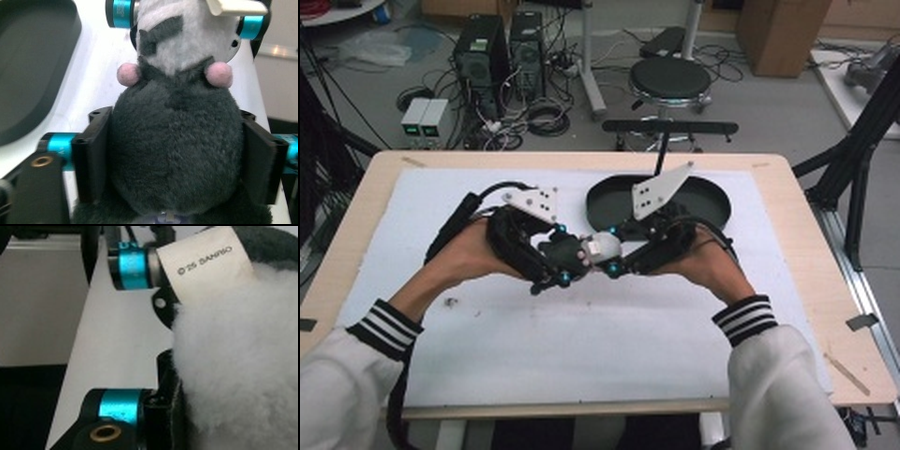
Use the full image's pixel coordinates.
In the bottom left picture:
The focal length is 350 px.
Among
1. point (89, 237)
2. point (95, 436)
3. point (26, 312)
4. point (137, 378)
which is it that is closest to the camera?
point (95, 436)

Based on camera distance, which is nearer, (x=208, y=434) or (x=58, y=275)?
(x=208, y=434)

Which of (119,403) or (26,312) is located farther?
(26,312)

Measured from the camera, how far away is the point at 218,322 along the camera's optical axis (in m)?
0.074

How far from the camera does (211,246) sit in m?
0.100

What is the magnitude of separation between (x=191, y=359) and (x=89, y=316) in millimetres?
297

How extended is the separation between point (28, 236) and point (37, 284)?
1.022 ft

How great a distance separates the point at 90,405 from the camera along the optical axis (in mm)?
83

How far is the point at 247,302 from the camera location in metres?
0.074

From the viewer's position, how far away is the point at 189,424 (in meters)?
0.083

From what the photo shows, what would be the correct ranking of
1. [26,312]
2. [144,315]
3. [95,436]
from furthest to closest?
[26,312]
[144,315]
[95,436]

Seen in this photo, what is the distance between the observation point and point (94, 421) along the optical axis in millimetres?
78

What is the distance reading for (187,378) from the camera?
0.256 ft

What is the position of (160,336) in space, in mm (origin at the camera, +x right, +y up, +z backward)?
(11, 1, -333)

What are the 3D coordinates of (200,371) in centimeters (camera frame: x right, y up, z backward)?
(1.1, -0.7, -7.5)

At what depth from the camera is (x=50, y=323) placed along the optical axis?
1.294m

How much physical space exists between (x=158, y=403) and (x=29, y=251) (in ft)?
5.336

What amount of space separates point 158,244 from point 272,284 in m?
0.056

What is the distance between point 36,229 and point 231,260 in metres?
1.646

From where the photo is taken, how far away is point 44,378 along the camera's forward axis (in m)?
0.499

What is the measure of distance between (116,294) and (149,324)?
0.058m

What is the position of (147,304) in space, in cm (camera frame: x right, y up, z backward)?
(0.0, 3.4, -36.3)

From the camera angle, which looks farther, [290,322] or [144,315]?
[144,315]
